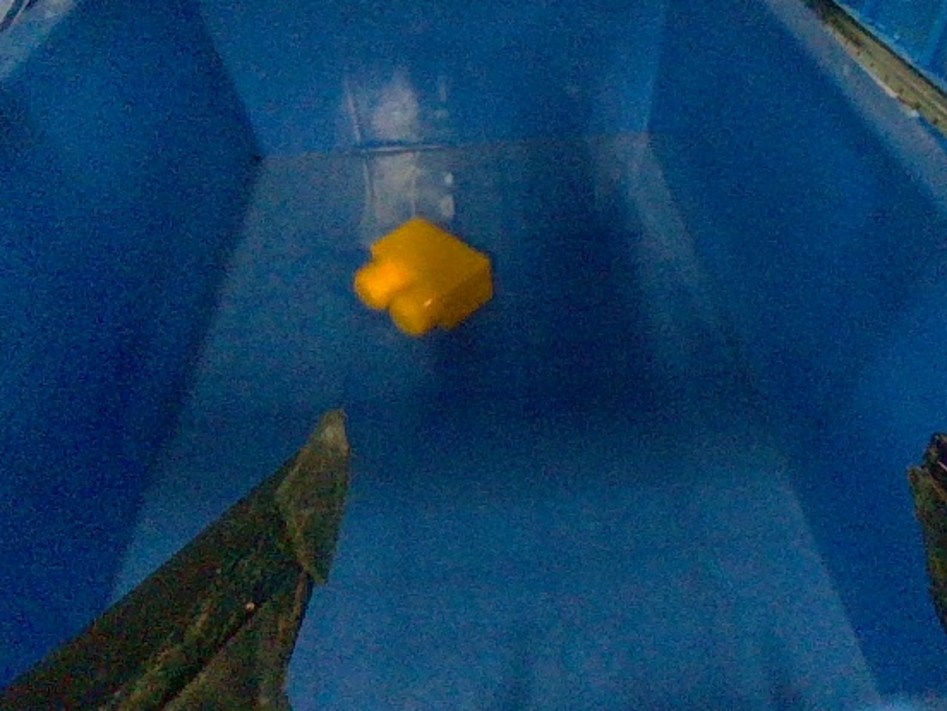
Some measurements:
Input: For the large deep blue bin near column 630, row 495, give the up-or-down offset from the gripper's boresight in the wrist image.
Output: down: 17.1 centimeters
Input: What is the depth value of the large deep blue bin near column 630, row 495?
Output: around 33.0 centimeters
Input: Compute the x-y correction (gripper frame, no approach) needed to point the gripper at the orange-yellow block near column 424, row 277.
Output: left: 8.5 centimeters, then down: 11.0 centimeters
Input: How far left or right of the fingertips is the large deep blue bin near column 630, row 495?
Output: right: 2.4 centimeters
